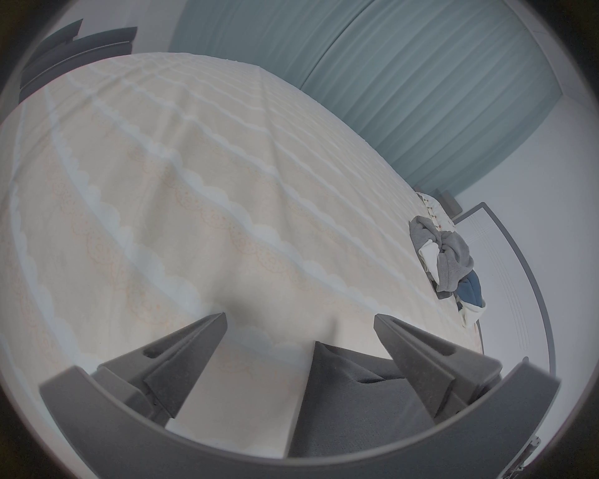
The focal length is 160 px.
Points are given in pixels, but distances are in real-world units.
The direct distance between point (177, 314) and point (233, 251) works out to 5.7 centimeters.
The picture puts point (329, 356) at a depth of 10.7 centimeters.
Point (228, 263) sits 10.9 centimeters from the camera.
Of point (233, 251) and point (295, 234), the one with the larger depth is point (295, 234).
Looking through the camera, point (372, 366) is about 11.7 centimeters away.
Looking through the camera, point (264, 140) is about 21.5 centimeters away.
